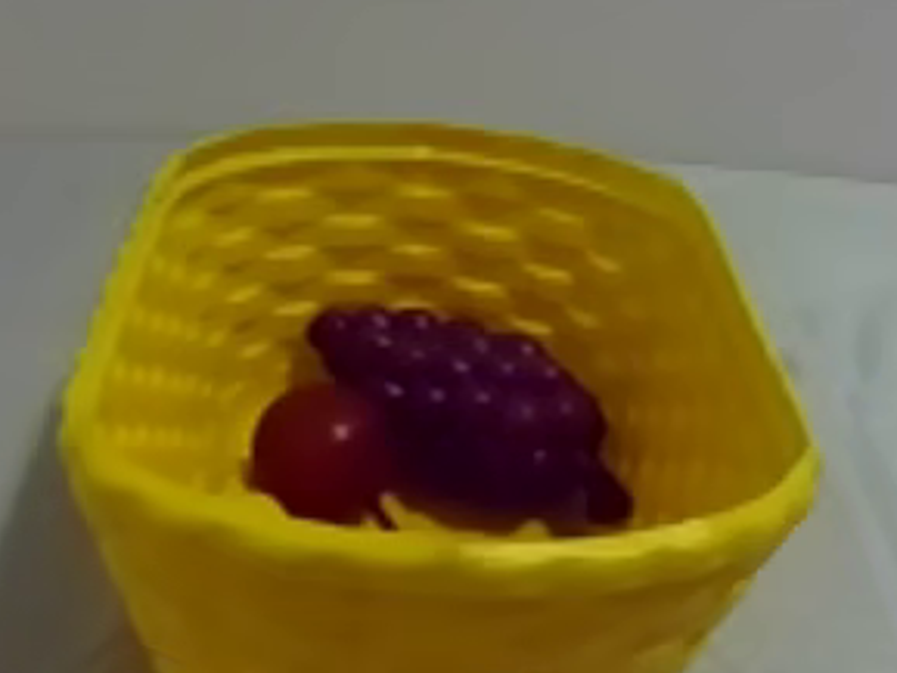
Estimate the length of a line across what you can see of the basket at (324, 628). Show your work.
Real size: about 18.5 cm
Edge pixels: (71, 486), (799, 403)
Size in the image = sqrt((799 - 71)^2 + (486 - 403)^2) = 733 px
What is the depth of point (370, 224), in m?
0.440
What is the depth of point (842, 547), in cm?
41.5
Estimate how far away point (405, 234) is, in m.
0.443
